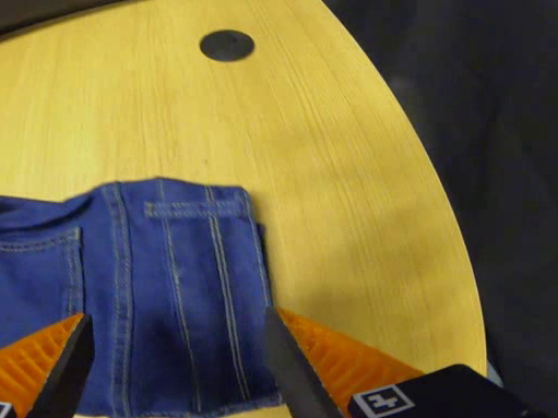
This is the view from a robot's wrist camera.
1. I need to know which is nearer the camera, point [347, 293] or point [233, 339].
Point [233, 339].
2. How far is point [95, 18] from where the picture was taken? Give it in cm.
~32.6 centimetres.
3. How much distance separates the camera from point [423, 275]? Give it in cm.
~24.3 centimetres.
